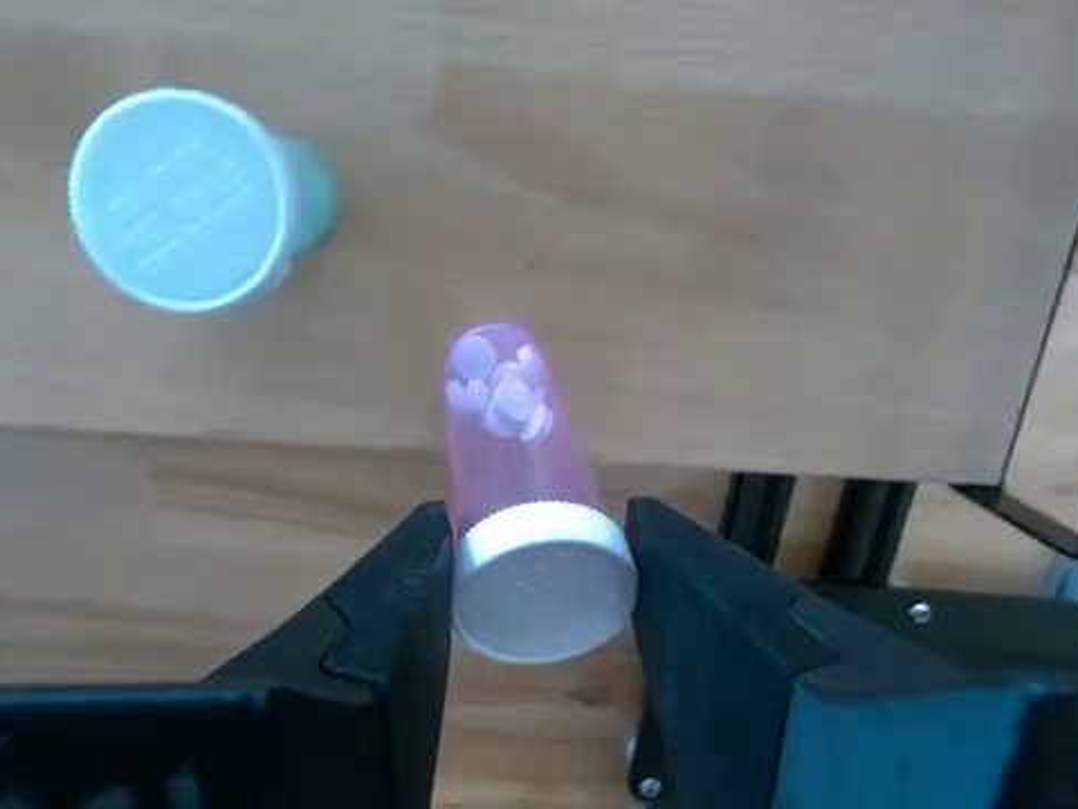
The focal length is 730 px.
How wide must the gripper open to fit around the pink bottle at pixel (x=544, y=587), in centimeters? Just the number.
2.1

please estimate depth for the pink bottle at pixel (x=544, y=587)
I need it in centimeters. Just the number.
9.4

